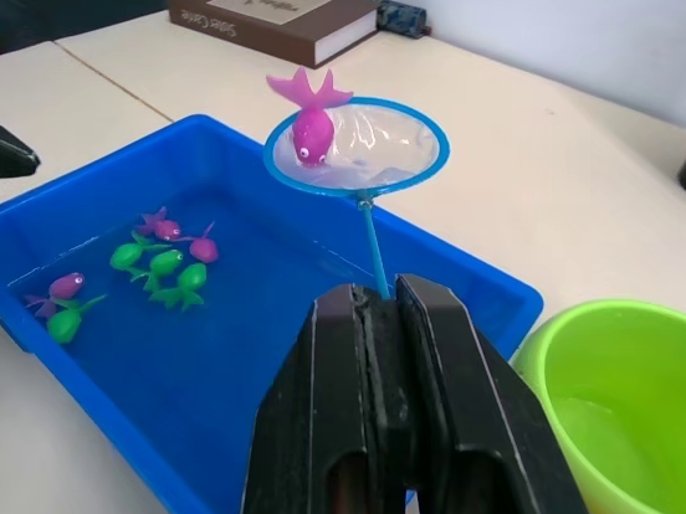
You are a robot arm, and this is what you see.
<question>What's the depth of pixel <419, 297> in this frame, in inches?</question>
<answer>3.0</answer>
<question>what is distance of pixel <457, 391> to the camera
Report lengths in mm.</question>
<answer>60</answer>
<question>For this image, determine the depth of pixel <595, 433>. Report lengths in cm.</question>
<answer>25.4</answer>
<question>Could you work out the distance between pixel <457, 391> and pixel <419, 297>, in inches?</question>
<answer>0.8</answer>
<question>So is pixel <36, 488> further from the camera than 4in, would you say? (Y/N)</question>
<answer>Y</answer>
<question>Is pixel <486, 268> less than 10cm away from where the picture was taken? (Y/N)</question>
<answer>N</answer>
